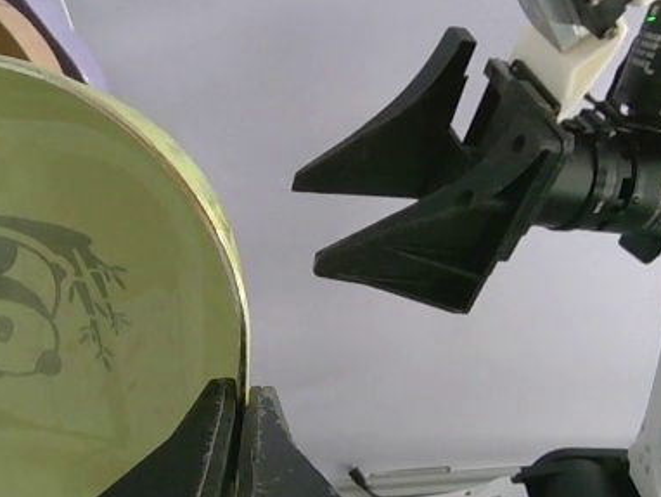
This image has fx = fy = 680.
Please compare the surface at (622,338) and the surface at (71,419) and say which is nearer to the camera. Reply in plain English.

It's the surface at (71,419).

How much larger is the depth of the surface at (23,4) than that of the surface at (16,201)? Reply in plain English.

Roughly 7.5 cm.

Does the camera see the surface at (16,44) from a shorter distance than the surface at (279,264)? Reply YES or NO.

YES

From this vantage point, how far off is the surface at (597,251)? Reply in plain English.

Close to 70.8 cm.

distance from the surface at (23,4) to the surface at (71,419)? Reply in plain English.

My estimate is 15.4 cm.

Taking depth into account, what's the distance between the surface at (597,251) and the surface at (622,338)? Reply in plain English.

Somewhere around 12.6 cm.

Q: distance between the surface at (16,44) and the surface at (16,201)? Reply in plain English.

Roughly 8.9 cm.

